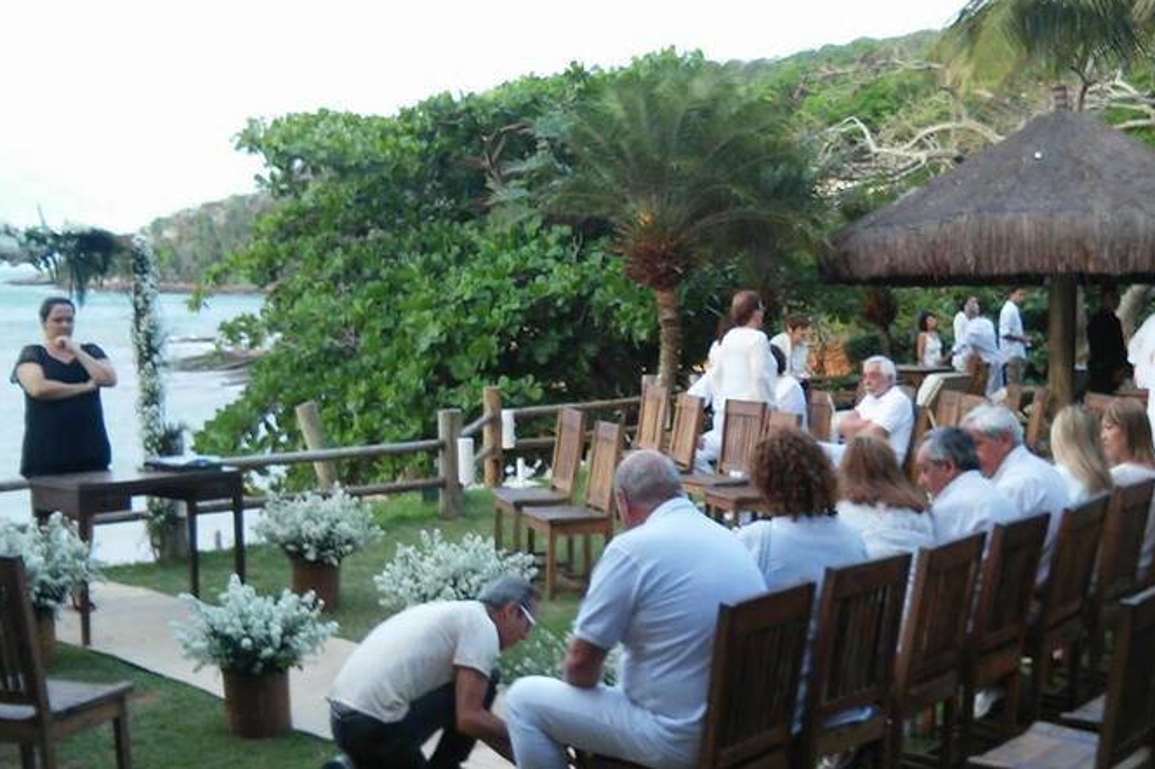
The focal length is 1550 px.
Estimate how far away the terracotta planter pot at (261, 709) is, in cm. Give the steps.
Endpoints: (224, 704), (291, 704)
True span ~ 25.8 cm
Span in the image = 291 - 224 = 67 px
Depth = focal length * true span / span in the image = 1550 * 25.8 / 67 = 596.9 cm
